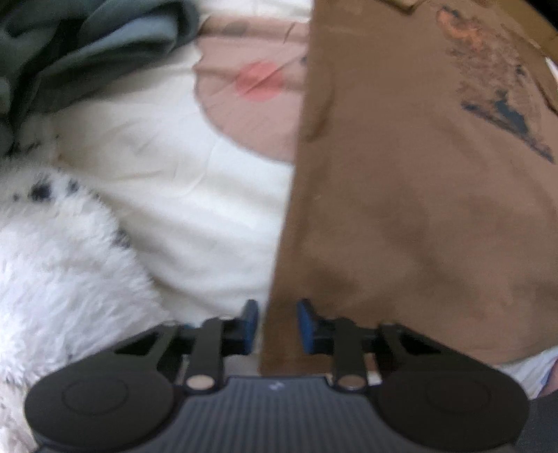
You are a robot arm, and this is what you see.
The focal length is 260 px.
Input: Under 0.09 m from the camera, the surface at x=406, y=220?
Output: no
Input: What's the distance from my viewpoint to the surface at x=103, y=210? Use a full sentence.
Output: In camera coordinates, the surface at x=103, y=210 has a depth of 0.127 m.
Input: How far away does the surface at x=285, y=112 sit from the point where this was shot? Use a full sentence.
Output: In this image, the depth of the surface at x=285, y=112 is roughly 0.170 m.
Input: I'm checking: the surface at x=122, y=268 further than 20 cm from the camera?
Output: no
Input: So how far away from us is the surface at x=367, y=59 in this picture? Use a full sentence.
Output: From the lens, the surface at x=367, y=59 is about 0.171 m away.
